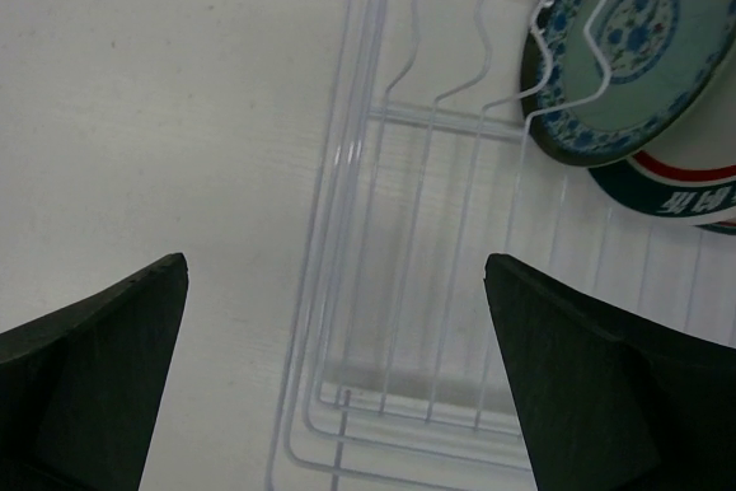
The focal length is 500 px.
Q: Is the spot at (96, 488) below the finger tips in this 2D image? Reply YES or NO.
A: YES.
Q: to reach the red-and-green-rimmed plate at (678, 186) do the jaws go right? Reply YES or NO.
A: YES
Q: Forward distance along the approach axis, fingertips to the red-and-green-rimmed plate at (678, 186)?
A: The remaining forward travel before the fingers are even with the red-and-green-rimmed plate at (678, 186) is 7.4 cm.
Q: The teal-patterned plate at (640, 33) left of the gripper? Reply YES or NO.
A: NO
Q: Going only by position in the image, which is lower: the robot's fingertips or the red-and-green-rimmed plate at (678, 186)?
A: In the image, the robot's fingertips appear lower than the red-and-green-rimmed plate at (678, 186).
